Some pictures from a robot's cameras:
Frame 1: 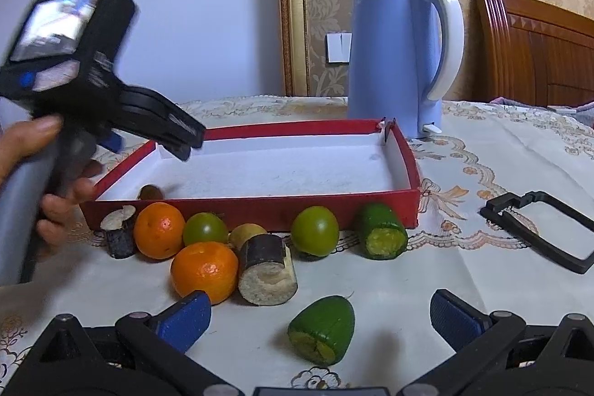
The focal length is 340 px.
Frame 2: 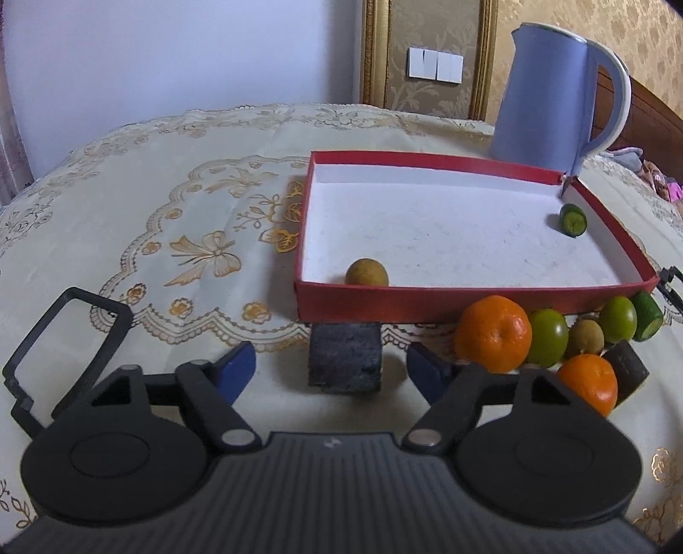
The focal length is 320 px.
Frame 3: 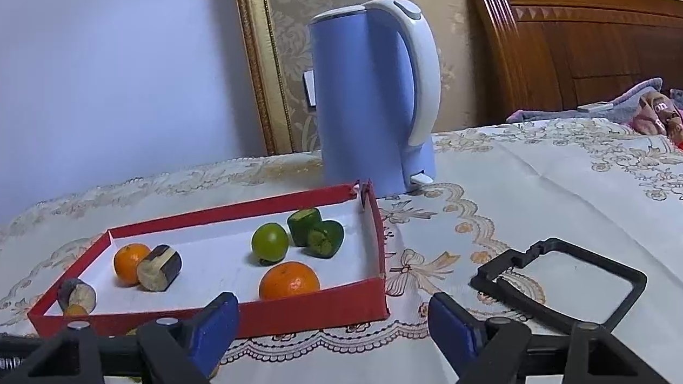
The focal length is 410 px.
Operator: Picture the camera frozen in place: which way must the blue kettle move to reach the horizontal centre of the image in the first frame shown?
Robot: Left
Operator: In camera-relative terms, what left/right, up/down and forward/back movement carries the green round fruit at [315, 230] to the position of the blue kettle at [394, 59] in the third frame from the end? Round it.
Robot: 10 centimeters to the right / 22 centimeters up / 19 centimeters forward
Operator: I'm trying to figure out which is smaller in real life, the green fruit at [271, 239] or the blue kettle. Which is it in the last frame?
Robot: The green fruit
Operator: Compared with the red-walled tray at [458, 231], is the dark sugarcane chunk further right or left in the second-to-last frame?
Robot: Left
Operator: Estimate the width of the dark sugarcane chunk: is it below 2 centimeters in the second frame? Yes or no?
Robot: No
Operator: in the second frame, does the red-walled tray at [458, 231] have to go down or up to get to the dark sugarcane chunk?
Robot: Down
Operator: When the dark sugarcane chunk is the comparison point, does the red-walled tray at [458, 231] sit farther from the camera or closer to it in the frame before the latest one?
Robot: Farther
